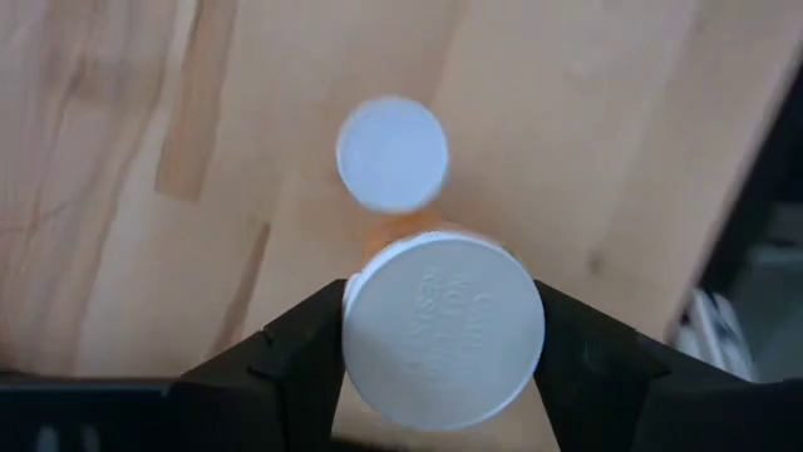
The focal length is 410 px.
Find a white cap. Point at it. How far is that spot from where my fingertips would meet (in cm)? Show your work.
Where the fingertips would meet: at (441, 300), depth ≈ 11.0 cm
White cap: at (392, 139), depth ≈ 8.5 cm
Ahead = object depth - fingertip depth = 8.5 - 11.0 = -2.5 cm
Right of the fingertips ≈ -1.3 cm
Down from the fingertips ≈ -3.8 cm
Distance = sqrt(ahead^2 + right^2 + down^2) = sqrt((-2.5)^2 + (-1.3)^2 + (-3.8)^2) = 4.7 cm
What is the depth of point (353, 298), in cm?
8.0
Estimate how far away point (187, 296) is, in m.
0.154
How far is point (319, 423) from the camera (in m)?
0.079
